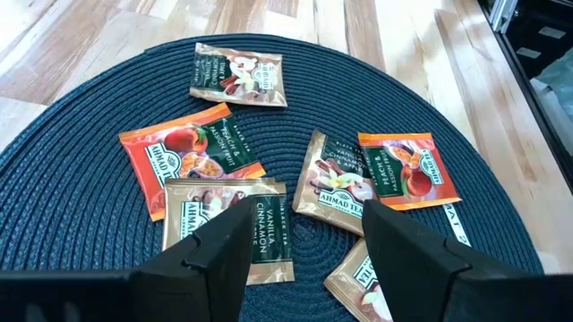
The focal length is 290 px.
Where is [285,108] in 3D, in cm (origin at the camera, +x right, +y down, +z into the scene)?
(-0.3, -4.5, 24.1)

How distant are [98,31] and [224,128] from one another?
0.141 meters

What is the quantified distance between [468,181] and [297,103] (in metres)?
0.161

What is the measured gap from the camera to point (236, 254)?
3.14 inches

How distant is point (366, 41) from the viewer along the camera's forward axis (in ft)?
1.048

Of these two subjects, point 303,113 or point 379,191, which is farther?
point 303,113

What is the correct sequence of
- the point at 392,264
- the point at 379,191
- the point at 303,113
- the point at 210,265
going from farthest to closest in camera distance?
the point at 303,113, the point at 379,191, the point at 392,264, the point at 210,265

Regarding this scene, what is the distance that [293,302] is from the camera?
0.166m

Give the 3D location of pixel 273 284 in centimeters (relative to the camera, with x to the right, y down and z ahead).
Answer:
(-0.9, 7.1, 16.8)

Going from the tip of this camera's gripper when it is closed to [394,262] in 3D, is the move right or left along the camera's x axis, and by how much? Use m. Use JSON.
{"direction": "right", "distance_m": 0.020}

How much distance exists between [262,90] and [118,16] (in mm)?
146

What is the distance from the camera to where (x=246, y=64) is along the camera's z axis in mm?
250

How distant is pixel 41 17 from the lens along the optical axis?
0.759 ft

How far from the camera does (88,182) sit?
0.174m

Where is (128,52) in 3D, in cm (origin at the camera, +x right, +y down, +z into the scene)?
(-13.0, -9.0, 23.4)

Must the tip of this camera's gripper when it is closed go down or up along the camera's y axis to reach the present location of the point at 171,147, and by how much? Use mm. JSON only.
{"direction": "up", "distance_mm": 30}

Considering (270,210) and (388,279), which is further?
(270,210)

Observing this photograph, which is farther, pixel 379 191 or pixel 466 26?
pixel 466 26

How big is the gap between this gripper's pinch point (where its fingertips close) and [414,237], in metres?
0.042

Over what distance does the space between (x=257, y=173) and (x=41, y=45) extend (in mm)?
193

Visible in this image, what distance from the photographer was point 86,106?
199 millimetres

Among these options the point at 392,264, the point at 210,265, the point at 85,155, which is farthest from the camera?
the point at 85,155

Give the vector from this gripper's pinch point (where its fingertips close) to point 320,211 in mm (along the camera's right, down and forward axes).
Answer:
(10, 12, 79)

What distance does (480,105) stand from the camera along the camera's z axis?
1.013ft

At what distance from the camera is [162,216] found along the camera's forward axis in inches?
6.73

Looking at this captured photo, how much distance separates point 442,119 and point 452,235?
120 millimetres

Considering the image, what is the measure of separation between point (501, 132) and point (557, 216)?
91 mm
